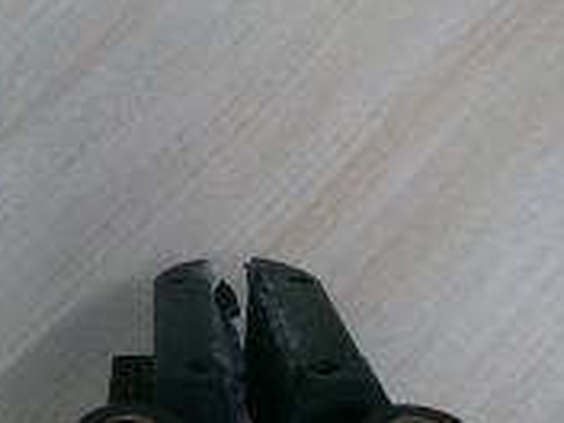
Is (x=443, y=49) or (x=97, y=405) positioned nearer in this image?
(x=97, y=405)

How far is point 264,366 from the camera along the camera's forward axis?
8.7 cm

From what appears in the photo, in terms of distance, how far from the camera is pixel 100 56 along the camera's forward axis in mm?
125

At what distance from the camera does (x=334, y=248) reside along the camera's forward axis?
0.403ft

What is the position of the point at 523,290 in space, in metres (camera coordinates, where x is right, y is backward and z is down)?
(0.041, -0.126, 0.014)

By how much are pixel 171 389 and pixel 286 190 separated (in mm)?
56

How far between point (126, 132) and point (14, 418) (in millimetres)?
52

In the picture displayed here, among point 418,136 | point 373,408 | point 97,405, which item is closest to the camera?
point 373,408

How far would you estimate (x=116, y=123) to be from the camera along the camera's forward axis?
12.2 cm

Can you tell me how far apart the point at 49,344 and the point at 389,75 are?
0.08m

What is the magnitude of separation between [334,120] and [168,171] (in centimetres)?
3.1

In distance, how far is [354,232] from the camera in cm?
12.4

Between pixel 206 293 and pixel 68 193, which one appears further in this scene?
pixel 68 193

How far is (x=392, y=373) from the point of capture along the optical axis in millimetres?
119

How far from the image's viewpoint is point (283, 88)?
12.9 centimetres

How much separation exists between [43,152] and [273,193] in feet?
0.13

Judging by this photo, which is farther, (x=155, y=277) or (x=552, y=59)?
(x=552, y=59)

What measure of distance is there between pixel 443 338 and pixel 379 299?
12 mm

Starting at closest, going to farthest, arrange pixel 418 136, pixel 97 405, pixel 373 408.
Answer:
pixel 373 408
pixel 97 405
pixel 418 136

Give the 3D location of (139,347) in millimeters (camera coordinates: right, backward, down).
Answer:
(-24, -112, 23)

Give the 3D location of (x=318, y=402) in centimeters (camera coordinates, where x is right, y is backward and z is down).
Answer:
(0.4, -7.6, 2.1)

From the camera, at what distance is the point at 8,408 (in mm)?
107

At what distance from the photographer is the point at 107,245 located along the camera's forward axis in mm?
116
